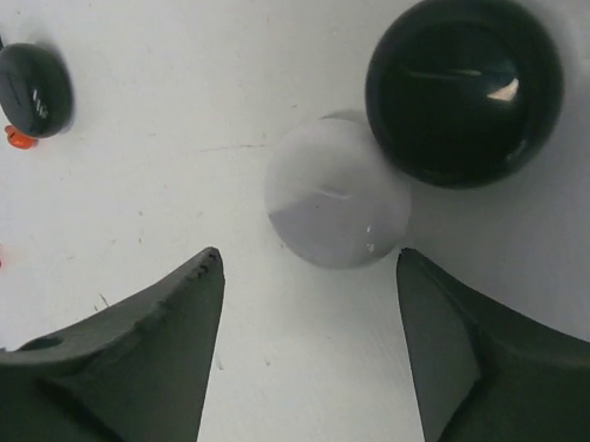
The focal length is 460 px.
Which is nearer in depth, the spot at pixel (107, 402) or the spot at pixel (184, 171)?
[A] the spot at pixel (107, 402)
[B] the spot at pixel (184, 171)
A

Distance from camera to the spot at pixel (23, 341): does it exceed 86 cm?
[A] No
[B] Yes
A

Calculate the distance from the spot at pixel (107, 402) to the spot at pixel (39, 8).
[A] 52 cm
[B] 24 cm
B

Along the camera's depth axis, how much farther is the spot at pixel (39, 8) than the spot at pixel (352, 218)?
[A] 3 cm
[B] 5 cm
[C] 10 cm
C

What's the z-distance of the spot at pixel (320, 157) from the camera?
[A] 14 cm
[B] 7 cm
A

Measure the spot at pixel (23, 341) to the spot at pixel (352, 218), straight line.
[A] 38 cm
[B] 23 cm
A

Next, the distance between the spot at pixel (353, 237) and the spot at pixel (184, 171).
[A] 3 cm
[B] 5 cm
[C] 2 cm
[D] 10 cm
D

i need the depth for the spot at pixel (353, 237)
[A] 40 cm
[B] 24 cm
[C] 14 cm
C

